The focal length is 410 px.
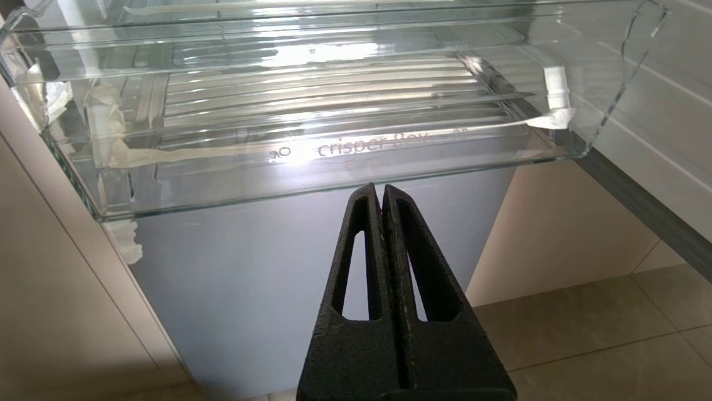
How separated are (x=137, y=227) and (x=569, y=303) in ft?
3.924

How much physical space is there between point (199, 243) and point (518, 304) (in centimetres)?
94.4

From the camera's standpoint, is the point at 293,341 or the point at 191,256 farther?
the point at 293,341

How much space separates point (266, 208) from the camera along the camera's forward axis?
567 mm

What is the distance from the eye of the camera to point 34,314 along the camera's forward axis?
0.729 metres

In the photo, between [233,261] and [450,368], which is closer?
[450,368]

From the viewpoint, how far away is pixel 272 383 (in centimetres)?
100.1

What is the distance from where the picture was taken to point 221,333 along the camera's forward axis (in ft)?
2.550

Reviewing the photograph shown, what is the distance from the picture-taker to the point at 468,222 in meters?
0.705

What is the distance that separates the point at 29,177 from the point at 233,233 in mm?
284

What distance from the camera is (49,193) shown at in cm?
56.6

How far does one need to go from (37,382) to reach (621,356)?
4.849 feet

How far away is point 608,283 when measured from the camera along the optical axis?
4.158 ft

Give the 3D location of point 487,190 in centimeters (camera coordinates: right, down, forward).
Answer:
(21.0, -1.6, 65.5)

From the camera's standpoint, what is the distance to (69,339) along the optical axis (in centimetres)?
80.9

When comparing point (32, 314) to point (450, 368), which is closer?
point (450, 368)

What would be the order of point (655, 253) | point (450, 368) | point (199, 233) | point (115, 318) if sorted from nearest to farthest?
point (450, 368), point (199, 233), point (115, 318), point (655, 253)

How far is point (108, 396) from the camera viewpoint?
101.5 centimetres

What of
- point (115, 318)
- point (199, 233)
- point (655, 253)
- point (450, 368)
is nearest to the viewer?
point (450, 368)

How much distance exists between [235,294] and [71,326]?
1.232ft

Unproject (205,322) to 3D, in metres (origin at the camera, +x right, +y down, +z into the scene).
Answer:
(-0.279, 0.227, 0.735)

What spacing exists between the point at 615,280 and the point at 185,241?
1.281 metres

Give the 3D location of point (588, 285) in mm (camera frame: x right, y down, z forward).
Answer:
(722, 264, 1261)
